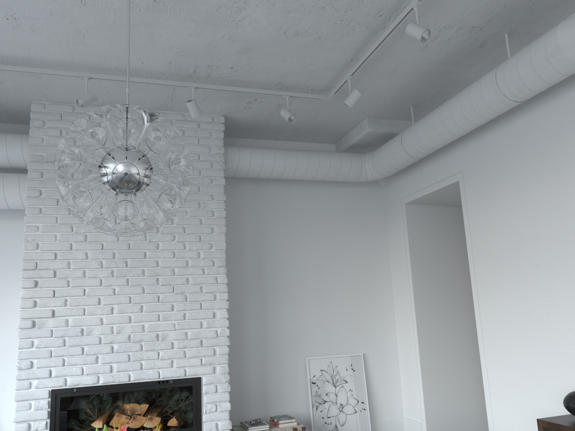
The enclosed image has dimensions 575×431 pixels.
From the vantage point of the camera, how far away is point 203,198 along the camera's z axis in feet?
14.9

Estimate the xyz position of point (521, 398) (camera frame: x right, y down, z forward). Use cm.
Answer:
(177, 138, 375)

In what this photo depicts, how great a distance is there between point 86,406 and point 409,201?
3598mm

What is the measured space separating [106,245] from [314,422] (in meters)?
2.64

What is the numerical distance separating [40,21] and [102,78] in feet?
2.20

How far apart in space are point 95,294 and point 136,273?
358 mm

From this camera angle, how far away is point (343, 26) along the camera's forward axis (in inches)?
133

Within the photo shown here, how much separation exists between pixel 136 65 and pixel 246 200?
1937 mm

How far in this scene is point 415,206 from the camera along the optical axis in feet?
17.8

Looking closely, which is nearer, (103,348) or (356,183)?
(103,348)

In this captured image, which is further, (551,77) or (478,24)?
(478,24)

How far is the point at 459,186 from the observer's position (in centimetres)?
470

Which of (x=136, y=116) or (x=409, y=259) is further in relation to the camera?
(x=409, y=259)

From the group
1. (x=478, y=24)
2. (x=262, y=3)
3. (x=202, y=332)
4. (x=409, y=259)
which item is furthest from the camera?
(x=409, y=259)

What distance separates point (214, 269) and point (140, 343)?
0.87 meters

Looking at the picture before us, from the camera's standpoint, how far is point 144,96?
14.1 ft

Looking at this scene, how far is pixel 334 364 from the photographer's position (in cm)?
517

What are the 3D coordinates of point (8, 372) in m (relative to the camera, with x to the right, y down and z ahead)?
(-2.41, 1.36, 4.31)

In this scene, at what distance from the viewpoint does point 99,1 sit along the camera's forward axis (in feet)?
9.82

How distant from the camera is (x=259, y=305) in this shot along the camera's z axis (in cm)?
509

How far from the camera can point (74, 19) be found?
10.4 ft

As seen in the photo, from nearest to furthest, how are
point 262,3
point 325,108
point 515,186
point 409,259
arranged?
point 262,3 → point 515,186 → point 325,108 → point 409,259

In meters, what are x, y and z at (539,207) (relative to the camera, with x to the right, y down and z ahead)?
(1.83, -0.06, 3.62)
